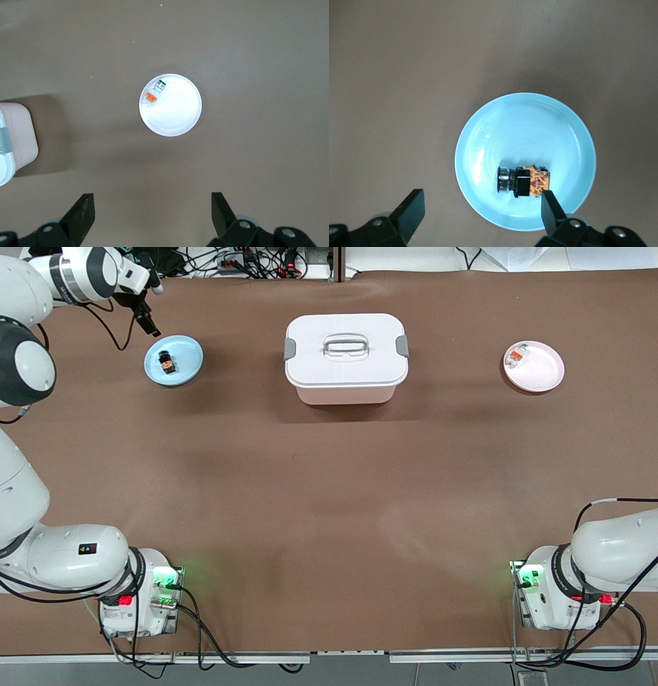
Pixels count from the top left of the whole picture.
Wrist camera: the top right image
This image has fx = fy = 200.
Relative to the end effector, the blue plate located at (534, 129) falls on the right.
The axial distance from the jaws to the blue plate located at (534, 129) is 11 cm.
